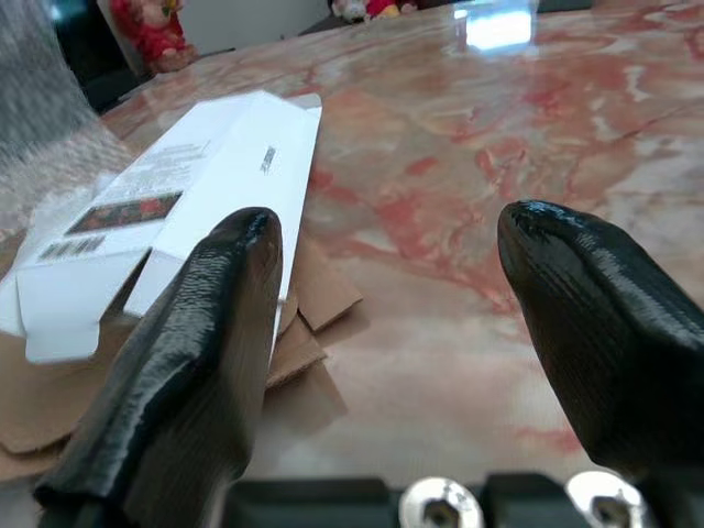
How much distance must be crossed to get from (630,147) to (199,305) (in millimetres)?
273

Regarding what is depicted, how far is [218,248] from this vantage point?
0.072 metres

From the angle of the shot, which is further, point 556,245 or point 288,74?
point 288,74

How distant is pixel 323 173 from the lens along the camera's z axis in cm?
32.0

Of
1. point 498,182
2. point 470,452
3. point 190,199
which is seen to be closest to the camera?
point 470,452

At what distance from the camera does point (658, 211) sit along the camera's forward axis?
20.4 centimetres

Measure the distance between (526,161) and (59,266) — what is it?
0.248m

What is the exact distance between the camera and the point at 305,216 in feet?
0.908

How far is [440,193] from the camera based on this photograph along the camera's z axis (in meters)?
0.260

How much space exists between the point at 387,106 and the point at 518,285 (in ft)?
1.126

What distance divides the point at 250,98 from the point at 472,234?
24.0 centimetres

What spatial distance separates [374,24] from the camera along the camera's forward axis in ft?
2.476

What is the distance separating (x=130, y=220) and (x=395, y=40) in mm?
533

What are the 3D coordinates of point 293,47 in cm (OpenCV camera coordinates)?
(-9.1, -35.4, 75.0)

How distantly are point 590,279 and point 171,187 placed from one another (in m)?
0.211

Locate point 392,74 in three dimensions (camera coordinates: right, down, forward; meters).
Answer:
(0.049, -0.201, 0.487)

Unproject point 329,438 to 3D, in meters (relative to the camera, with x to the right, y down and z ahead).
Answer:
(-0.006, 0.060, 0.149)

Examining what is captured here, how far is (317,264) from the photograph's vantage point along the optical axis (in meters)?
0.224

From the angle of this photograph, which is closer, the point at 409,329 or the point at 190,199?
the point at 409,329

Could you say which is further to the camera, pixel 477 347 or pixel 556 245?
pixel 477 347

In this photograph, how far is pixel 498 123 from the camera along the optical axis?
320 mm

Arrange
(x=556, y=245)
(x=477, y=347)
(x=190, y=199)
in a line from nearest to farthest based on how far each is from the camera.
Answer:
(x=556, y=245) → (x=477, y=347) → (x=190, y=199)

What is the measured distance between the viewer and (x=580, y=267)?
6.8 cm
